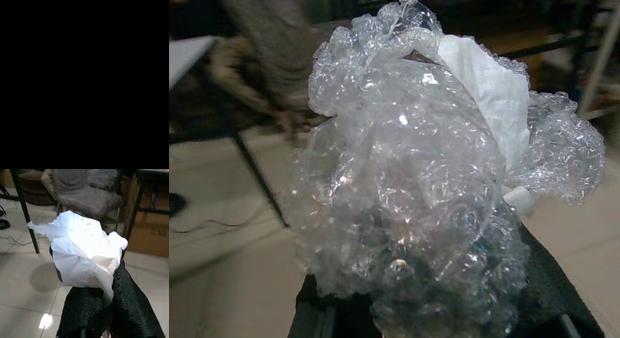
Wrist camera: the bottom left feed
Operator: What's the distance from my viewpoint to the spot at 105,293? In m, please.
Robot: approx. 0.061m
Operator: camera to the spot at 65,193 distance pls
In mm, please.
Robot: approx. 1170mm
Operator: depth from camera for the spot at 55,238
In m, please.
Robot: approx. 0.072m
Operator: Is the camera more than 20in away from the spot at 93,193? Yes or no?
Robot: yes
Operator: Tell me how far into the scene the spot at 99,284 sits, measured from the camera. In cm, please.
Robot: approx. 6.1cm
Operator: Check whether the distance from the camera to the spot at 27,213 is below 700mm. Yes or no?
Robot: no
